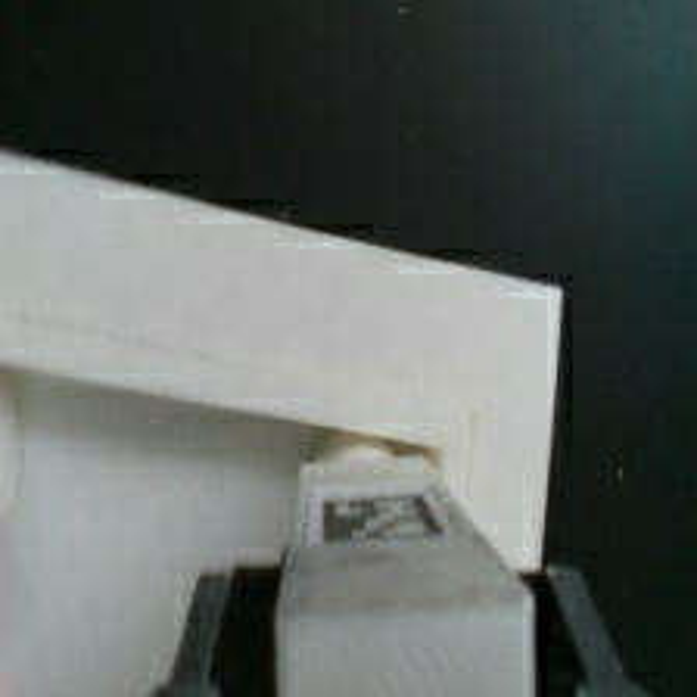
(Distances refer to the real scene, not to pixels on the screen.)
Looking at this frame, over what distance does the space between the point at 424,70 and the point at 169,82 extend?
0.075 meters

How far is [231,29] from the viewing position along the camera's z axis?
0.469ft

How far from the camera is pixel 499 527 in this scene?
127mm

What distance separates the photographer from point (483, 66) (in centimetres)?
14.9

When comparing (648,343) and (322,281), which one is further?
(648,343)

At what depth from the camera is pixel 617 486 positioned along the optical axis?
16.0 centimetres

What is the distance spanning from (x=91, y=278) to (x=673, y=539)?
179mm

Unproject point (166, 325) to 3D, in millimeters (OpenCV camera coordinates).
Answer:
(-45, -2, 119)

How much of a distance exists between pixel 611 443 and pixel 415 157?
0.082 meters

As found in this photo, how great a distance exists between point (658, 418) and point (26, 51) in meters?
0.201

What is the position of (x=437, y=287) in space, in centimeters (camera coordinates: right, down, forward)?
(2.1, -0.8, 12.3)

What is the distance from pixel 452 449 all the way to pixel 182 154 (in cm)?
9.0

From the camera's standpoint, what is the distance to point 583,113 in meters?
0.152

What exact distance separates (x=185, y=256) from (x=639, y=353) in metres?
0.138

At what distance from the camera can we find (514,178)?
0.152 metres

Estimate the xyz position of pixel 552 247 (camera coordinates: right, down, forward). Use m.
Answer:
(0.062, -0.017, 0.154)

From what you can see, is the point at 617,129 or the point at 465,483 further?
the point at 617,129

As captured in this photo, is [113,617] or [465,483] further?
[113,617]

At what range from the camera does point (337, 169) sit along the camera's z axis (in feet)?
0.484

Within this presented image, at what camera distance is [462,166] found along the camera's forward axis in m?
0.150

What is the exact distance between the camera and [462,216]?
0.151m
